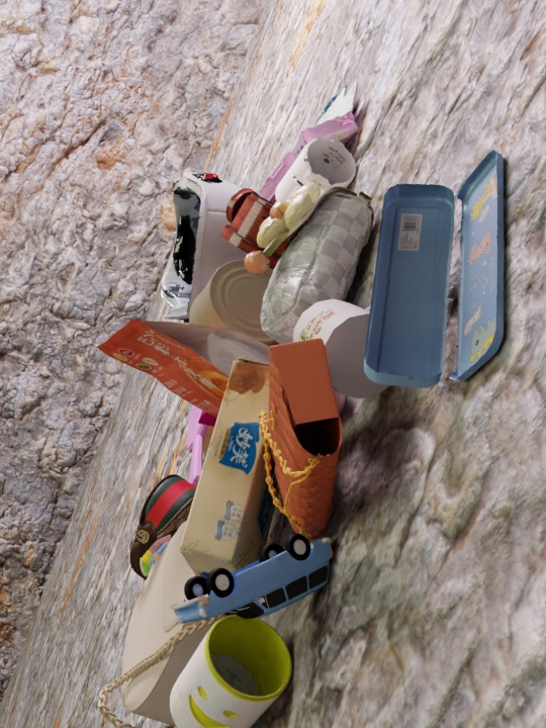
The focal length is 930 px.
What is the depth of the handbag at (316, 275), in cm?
102.9
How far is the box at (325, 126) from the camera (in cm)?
132.8
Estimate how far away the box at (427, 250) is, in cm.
73.8
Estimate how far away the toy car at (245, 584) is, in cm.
79.5
